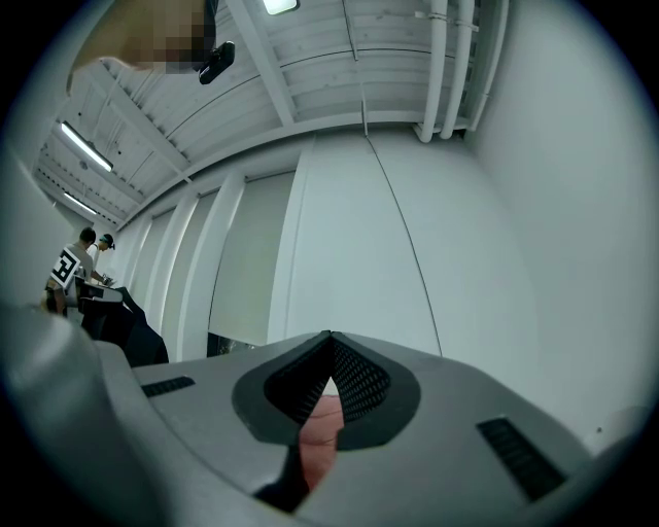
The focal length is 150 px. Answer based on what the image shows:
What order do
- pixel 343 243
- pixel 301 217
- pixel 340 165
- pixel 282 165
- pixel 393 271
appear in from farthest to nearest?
pixel 282 165 → pixel 340 165 → pixel 301 217 → pixel 343 243 → pixel 393 271

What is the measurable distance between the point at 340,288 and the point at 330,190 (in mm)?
642

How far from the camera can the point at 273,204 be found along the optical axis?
130.9cm

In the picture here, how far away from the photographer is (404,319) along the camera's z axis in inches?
24.90

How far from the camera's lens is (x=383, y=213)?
0.843 metres

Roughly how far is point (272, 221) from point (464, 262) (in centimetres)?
134.8

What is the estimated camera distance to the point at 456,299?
0.606 meters

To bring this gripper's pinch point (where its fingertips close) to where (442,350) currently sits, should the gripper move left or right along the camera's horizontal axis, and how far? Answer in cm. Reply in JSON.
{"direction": "right", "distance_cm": 49.3}

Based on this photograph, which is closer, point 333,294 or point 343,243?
point 333,294

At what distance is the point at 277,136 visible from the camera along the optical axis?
1.191 metres

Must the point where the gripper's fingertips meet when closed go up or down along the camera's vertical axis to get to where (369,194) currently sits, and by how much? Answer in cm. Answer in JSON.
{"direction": "up", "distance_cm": 44.8}

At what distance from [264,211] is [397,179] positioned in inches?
43.74

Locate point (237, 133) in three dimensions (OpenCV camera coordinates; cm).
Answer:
(-101.6, -133.5, 125.0)

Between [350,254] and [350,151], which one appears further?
[350,151]

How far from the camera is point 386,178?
3.063 feet

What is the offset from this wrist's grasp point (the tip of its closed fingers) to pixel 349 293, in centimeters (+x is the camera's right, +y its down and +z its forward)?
(9.0, 11.9, 61.9)

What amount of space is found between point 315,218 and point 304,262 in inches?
11.22

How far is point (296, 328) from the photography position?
0.711m

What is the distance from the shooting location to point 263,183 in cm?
146.1

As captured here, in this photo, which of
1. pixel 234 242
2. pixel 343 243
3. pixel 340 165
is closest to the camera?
pixel 343 243

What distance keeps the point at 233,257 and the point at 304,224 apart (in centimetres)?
74.8

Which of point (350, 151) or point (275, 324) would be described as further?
point (350, 151)

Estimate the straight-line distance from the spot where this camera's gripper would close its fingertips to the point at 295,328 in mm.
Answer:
695

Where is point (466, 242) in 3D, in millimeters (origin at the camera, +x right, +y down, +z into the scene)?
(725, -82, 683)

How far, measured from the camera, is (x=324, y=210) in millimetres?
933

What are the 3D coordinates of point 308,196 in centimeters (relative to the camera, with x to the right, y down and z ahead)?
(-16.0, -41.7, 100.6)

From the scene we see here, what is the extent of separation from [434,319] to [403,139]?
1371mm
